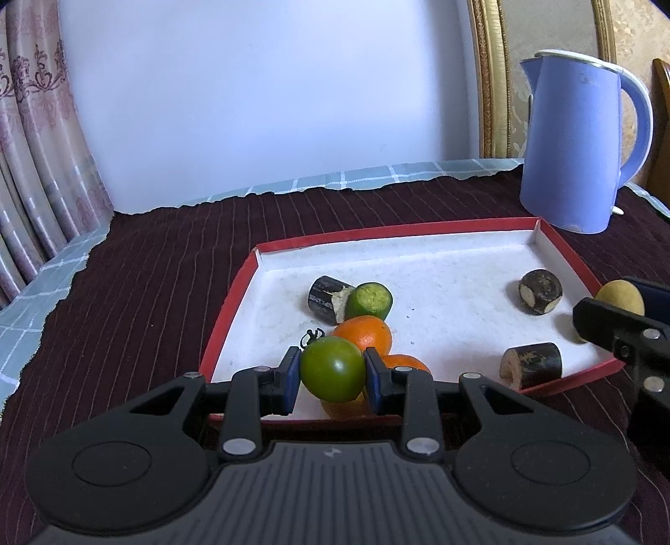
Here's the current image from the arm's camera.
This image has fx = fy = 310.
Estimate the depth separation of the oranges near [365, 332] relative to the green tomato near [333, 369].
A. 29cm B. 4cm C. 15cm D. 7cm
D. 7cm
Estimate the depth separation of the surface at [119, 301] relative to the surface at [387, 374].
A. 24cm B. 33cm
A. 24cm
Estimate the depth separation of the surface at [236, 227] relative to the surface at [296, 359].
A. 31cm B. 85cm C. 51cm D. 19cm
A. 31cm
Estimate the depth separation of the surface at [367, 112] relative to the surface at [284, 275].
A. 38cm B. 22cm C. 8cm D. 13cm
A. 38cm
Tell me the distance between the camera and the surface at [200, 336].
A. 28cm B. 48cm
A. 28cm
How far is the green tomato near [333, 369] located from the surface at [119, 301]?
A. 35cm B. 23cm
A. 35cm
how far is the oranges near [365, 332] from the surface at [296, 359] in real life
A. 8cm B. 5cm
A. 8cm
